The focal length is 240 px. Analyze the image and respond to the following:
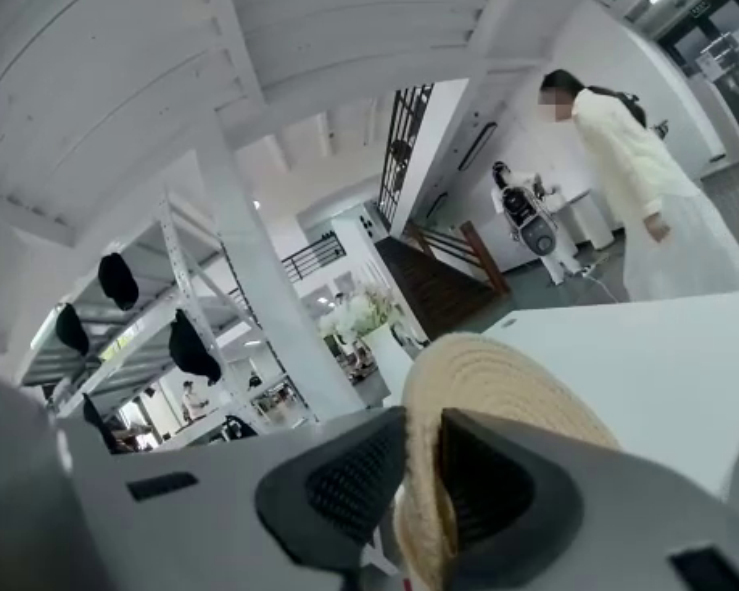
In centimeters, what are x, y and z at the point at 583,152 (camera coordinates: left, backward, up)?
(-250.5, -193.5, 179.1)

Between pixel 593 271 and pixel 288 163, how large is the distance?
6.903 m

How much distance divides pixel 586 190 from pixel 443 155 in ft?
7.149

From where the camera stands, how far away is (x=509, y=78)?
209.2 cm

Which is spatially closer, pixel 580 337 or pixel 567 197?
pixel 580 337

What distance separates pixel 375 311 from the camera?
1.855ft

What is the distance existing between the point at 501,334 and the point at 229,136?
207.2 cm

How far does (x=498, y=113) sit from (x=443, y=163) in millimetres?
1286

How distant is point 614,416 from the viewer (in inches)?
7.18

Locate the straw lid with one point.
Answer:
[501,377]

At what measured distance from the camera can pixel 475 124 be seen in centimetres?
298.3

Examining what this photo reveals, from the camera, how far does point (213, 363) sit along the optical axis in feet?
2.622

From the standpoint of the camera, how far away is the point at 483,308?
328.4 centimetres

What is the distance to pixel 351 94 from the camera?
159.6cm

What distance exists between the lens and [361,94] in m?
1.613

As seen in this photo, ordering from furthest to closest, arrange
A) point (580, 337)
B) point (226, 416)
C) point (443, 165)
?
point (443, 165)
point (226, 416)
point (580, 337)

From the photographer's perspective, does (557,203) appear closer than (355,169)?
Yes

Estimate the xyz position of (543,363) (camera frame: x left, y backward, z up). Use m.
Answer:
(-0.349, -0.404, -0.144)
